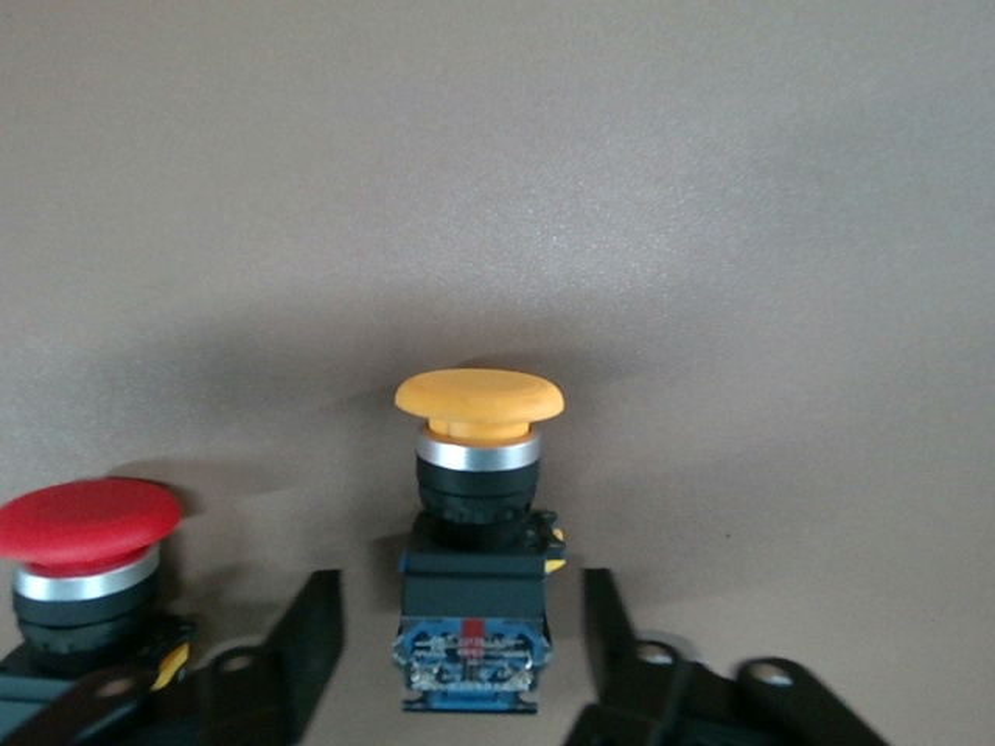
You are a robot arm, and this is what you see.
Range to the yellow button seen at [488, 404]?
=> 14.3cm
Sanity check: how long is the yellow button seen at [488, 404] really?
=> 4.0cm
